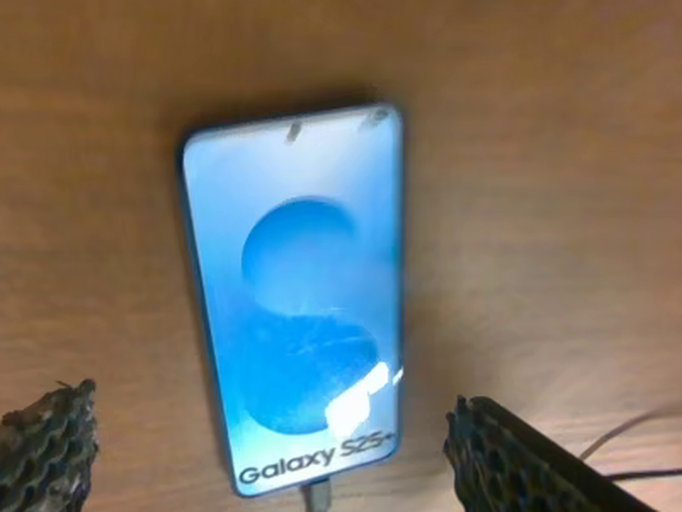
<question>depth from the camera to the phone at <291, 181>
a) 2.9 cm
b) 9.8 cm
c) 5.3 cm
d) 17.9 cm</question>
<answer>d) 17.9 cm</answer>
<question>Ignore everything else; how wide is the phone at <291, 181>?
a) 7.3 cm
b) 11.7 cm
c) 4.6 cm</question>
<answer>a) 7.3 cm</answer>
